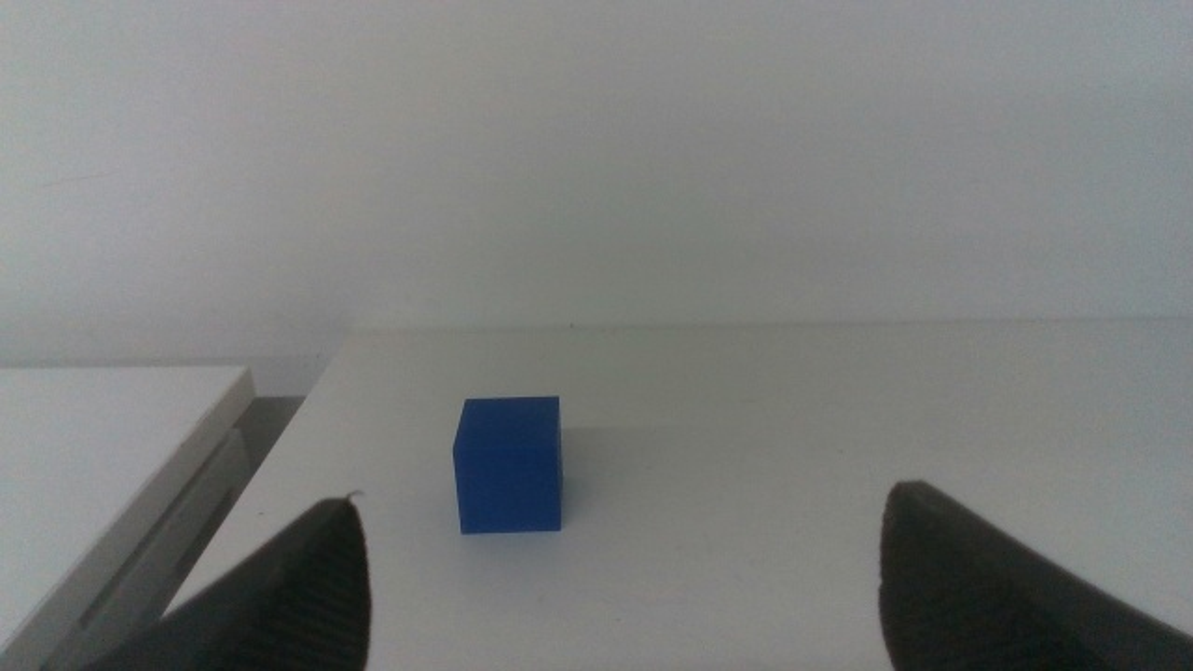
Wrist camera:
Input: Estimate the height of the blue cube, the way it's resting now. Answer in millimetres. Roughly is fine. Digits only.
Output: 53
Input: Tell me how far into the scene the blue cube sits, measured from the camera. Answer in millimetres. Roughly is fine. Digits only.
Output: 404
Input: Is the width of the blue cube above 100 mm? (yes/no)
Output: No
